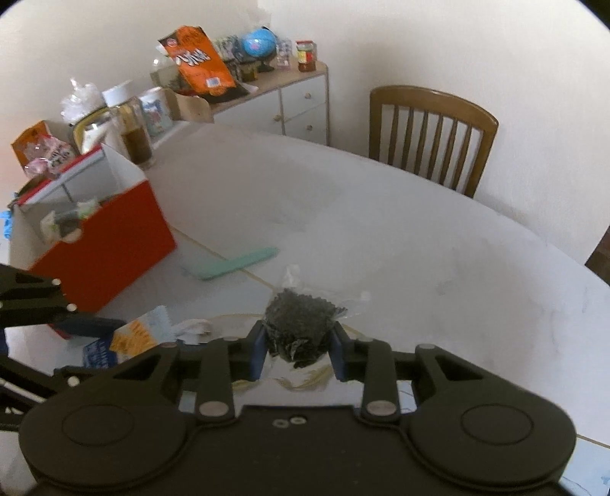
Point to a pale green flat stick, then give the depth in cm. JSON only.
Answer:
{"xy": [236, 263], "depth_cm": 32.5}

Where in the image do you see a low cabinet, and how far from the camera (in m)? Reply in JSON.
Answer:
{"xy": [290, 103], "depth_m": 0.886}

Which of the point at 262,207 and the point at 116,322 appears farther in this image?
the point at 262,207

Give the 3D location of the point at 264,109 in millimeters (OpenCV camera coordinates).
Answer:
(-113, -483, 801)

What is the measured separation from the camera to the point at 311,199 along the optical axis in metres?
0.40

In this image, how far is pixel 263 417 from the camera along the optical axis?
0.05m

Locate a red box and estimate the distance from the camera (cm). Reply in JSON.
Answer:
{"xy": [111, 248], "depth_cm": 27.4}

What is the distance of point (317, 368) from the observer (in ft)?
0.79

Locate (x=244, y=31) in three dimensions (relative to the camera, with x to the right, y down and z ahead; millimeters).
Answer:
(-233, -974, 886)

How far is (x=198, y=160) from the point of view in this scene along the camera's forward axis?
20.30 inches

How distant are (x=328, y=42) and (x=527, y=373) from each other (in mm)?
1172

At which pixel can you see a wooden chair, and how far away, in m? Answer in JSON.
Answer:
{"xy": [436, 105], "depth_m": 0.748}

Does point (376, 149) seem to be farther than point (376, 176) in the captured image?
Yes

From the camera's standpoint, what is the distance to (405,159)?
3.141ft

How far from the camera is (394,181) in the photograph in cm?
42.0

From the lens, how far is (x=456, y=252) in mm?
318

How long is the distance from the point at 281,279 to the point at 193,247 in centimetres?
13.2

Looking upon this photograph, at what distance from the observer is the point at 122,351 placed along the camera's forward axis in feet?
0.53

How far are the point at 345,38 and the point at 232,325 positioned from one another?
107.3cm

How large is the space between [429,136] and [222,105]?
70.2 centimetres

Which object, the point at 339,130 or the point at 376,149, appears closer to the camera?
the point at 376,149
